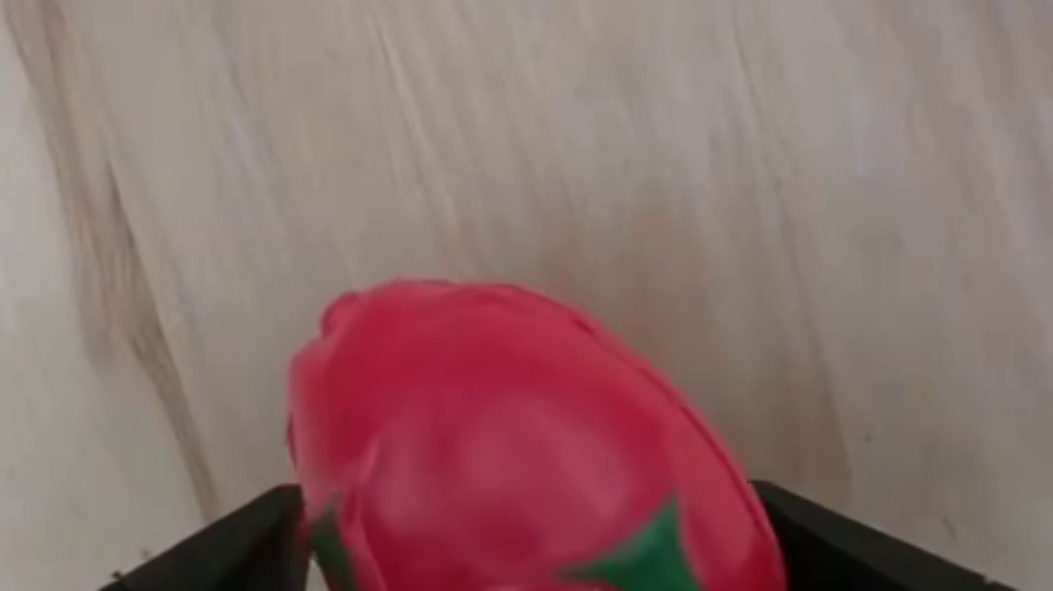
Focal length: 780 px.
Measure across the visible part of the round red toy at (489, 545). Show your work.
Real size ≈ 4.8 cm
Edges: (312, 545), (774, 545)
Apparent size = 774 - 312 = 462 px
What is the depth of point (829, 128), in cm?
10.3
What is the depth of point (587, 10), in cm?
10.6
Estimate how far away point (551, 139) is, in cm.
10.9
